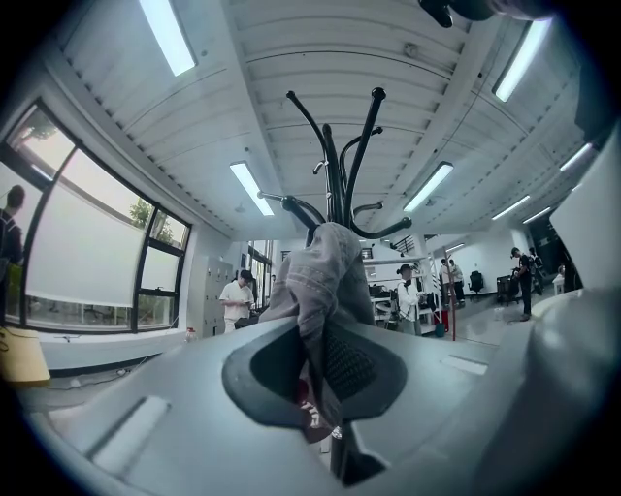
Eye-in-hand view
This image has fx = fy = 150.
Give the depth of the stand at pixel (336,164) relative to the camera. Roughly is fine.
It's 31 cm away.
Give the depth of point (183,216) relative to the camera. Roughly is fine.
It's 237 cm away.
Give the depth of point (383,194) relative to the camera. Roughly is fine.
It's 246 cm away.
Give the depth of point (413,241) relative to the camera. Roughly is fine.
It's 360 cm away.
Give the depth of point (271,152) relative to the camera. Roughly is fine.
It's 152 cm away.
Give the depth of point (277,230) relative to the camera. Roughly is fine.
It's 383 cm away.
